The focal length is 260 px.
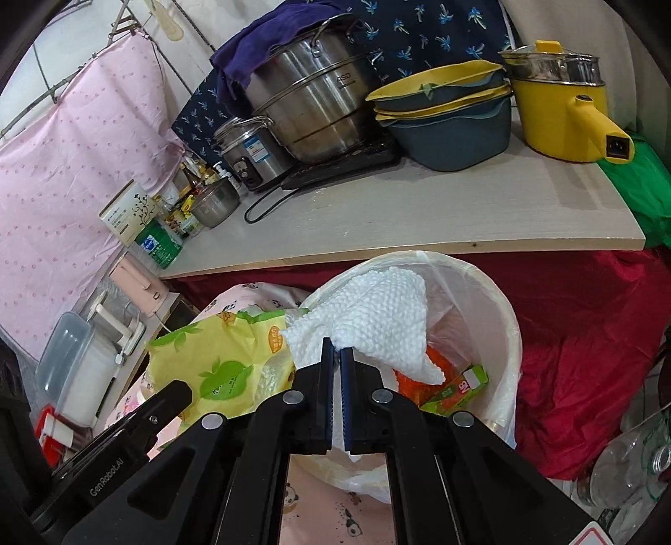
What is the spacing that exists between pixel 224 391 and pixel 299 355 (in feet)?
0.231

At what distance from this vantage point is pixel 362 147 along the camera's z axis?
46.4cm

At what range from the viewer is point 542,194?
0.738 feet

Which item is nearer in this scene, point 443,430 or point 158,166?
point 443,430

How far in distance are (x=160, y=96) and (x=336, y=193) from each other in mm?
1229

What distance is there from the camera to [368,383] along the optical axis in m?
0.090

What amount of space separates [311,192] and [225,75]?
0.338 metres

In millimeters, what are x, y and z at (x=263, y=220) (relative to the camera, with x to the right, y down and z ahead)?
(-172, -143, 579)

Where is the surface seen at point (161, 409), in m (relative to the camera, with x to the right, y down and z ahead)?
(-0.105, 0.076, 0.114)

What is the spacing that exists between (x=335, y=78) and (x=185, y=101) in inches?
42.80

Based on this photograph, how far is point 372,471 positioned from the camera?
15.4cm

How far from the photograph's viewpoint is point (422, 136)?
0.308 metres

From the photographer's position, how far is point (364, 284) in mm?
154

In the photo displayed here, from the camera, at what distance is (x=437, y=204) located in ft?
1.008

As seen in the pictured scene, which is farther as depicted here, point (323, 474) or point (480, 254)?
point (480, 254)

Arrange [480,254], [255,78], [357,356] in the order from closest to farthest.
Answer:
[357,356] → [480,254] → [255,78]

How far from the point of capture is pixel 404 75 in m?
0.582
